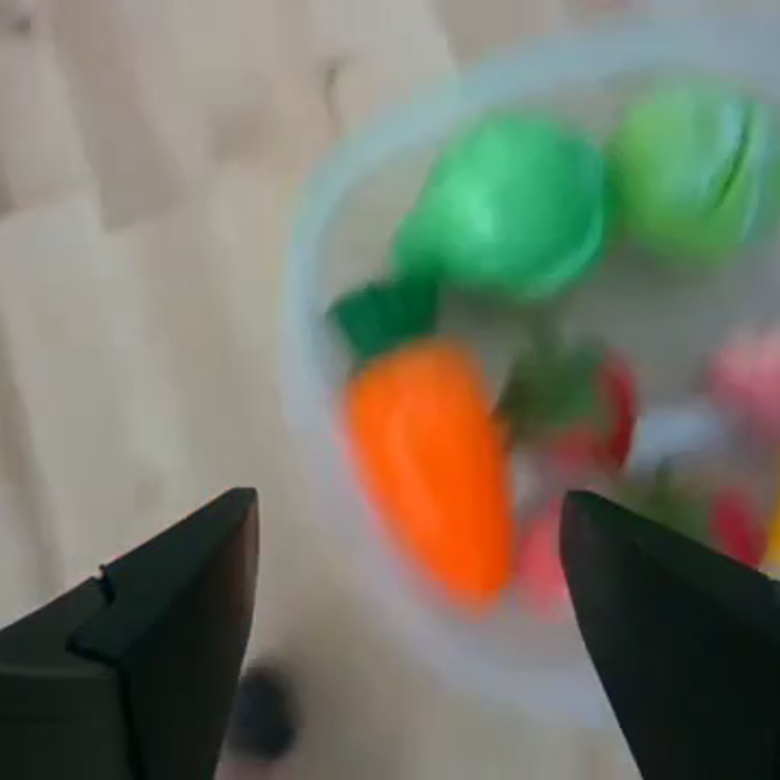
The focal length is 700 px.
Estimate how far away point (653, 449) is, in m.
0.212
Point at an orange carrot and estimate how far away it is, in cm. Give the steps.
Pixel: (434, 469)
Edges: (384, 284), (472, 608)
Size in the image = sqrt((472 - 384)^2 + (608 - 284)^2) = 336 px
Actual size: about 8.8 cm
Distance from the camera = focal length * actual size / size in the image = 700 * 8.8 / 336 = 18.3 cm
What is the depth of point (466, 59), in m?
0.246
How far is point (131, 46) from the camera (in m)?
0.257
